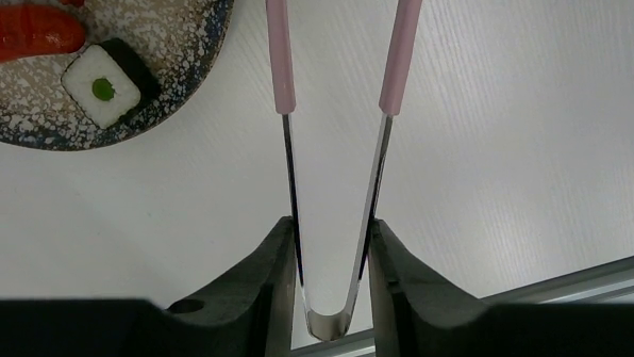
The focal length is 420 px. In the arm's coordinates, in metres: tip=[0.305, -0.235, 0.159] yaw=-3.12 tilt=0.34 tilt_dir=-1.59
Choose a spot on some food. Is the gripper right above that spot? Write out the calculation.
Food: at (34, 30)
Going straight down, the gripper lands at: (337, 90)
Gap right in the image ≈ -0.167 m
Gap up in the image ≈ 0.044 m
Image right, in the arm's axes = (cos(yaw), sin(yaw)) = (cos(-3.12), sin(-3.12)) = (-1.000, -0.022)
Image up, in the arm's axes = (-sin(yaw), cos(yaw)) = (0.022, -1.000)
Move = gap right · image right + gap up · image up = -0.167 · (-1.000, -0.022) + 0.044 · (0.022, -1.000) = (0.168, -0.040) m
New position = tip + move = (0.305, -0.235) + (0.168, -0.040) = (0.473, -0.275) m
Distance to move = √(0.168² + (-0.040)²) = 0.173 m
Lined up (within 0.02 m)? 0.173 ≥ 0.02, so no
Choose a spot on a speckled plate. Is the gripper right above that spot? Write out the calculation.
Speckled plate: at (176, 27)
Going straight down, the gripper lands at: (337, 90)
Gap right in the image ≈ -0.097 m
Gap up in the image ≈ 0.041 m
Image right, in the arm's axes = (cos(yaw), sin(yaw)) = (cos(-3.12), sin(-3.12)) = (-1.000, -0.022)
Image up, in the arm's axes = (-sin(yaw), cos(yaw)) = (0.022, -1.000)
Move = gap right · image right + gap up · image up = -0.097 · (-1.000, -0.022) + 0.041 · (0.022, -1.000) = (0.098, -0.039) m
New position = tip + move = (0.305, -0.235) + (0.098, -0.039) = (0.403, -0.274) m
Distance to move = √(0.098² + (-0.039)²) = 0.105 m
Lined up (within 0.02 m)? 0.105 ≥ 0.02, so no
